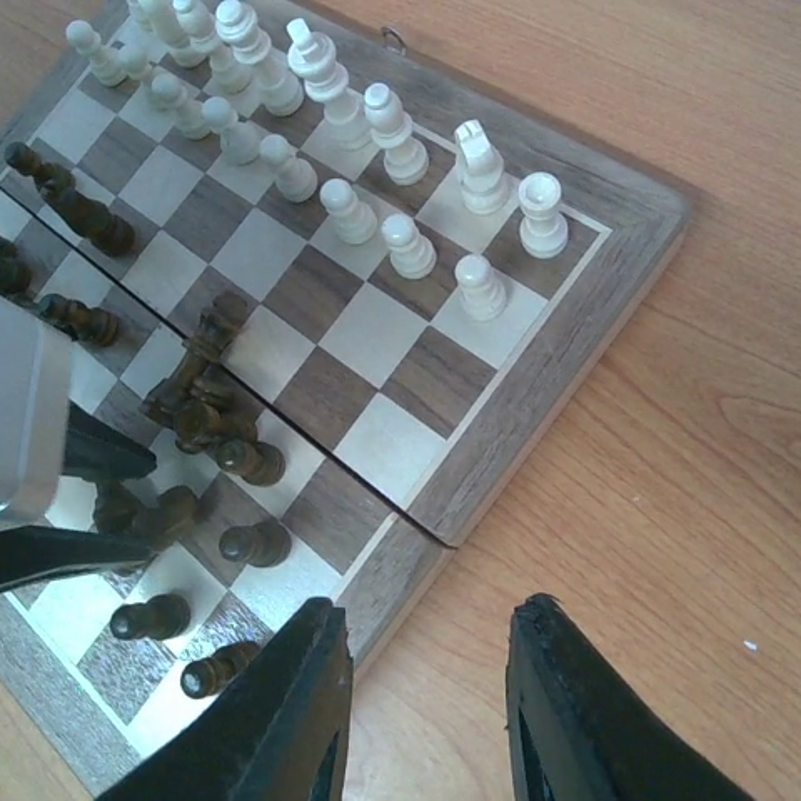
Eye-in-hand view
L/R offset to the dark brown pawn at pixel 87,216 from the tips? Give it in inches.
5.2 to the left
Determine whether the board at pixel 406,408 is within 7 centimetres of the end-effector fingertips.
Nope
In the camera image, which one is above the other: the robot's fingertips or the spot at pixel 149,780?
The robot's fingertips
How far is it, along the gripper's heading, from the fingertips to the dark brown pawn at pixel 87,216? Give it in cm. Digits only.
18.4
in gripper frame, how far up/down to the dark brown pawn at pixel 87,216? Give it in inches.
1.1 up
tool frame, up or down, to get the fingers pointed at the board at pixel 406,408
down
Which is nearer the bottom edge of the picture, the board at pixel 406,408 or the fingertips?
The fingertips
